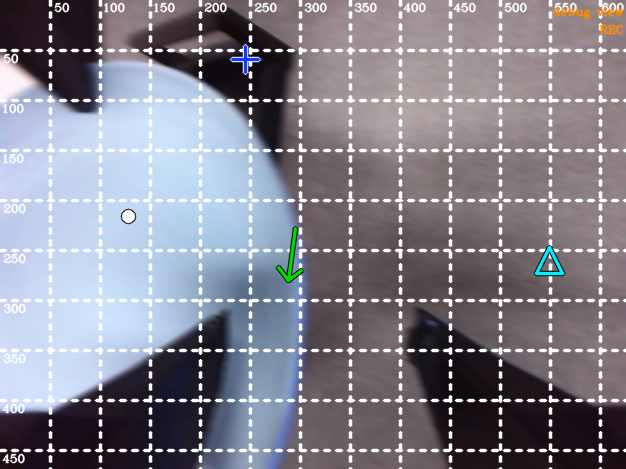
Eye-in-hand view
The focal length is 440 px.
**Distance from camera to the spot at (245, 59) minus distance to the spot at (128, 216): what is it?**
approx. 184 mm

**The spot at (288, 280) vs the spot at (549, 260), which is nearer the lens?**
the spot at (288, 280)

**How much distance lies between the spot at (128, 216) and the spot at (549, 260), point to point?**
approx. 215 mm

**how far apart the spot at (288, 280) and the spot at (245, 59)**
approx. 281 mm

